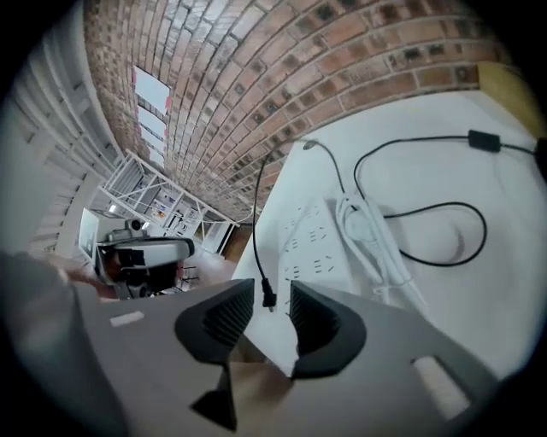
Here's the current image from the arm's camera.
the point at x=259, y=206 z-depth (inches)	46
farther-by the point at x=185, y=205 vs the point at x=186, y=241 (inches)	88
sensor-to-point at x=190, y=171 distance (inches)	42
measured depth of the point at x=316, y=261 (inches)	6
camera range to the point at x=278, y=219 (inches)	11
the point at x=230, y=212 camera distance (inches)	66
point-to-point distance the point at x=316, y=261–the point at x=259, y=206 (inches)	41
